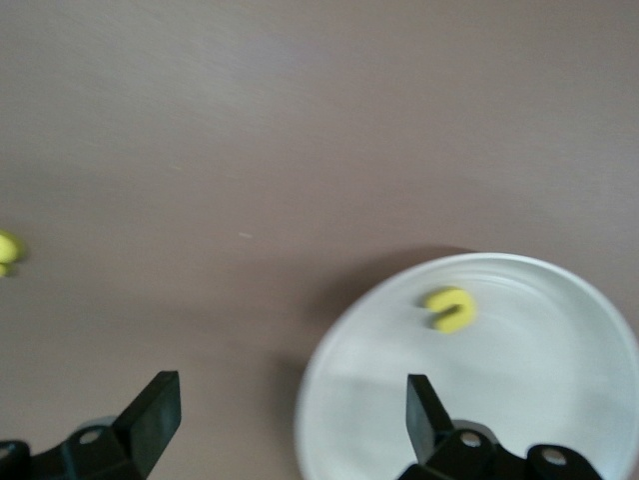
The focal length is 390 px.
1. From point (x=492, y=294), how far is the plate @ (x=559, y=401)?
[A] 0.084 m [B] 0.040 m [C] 0.019 m [D] 0.009 m
[A] 0.084 m
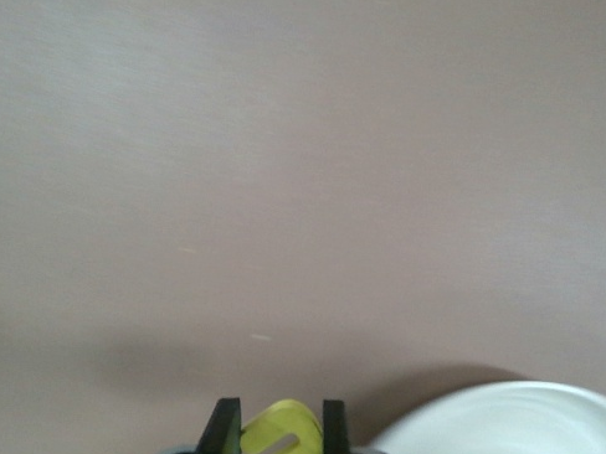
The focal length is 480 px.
2. From point (x=430, y=46), how far is point (x=280, y=324)?
[A] 0.107 m [B] 0.155 m
[B] 0.155 m
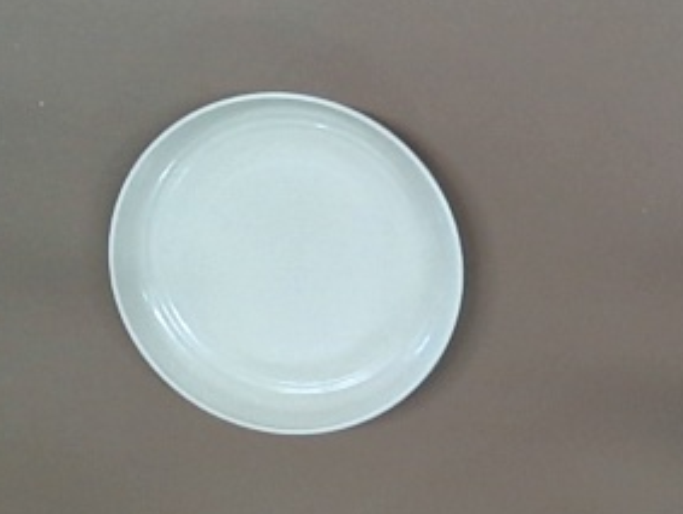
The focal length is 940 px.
3. From the beige plate @ (x=288, y=264), how far is point (x=150, y=351)?
[A] 0.096 m [B] 0.178 m
[A] 0.096 m
